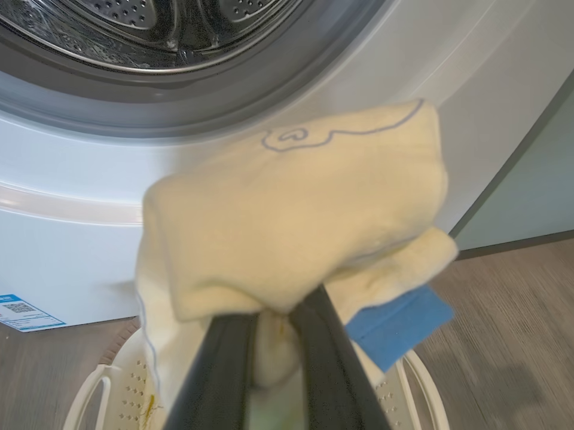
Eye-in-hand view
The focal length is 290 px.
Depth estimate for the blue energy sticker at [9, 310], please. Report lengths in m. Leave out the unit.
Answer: 0.356
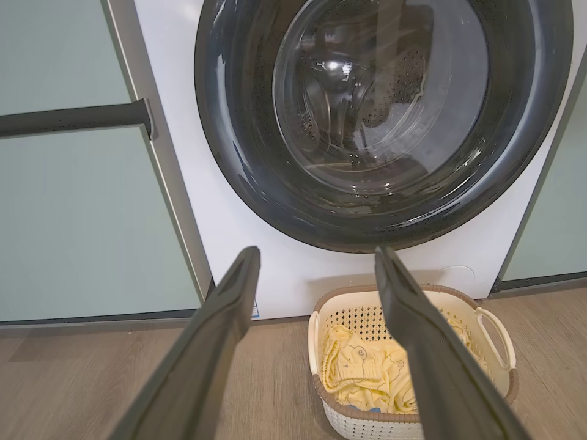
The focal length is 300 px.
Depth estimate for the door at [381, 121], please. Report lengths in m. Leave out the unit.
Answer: 0.444
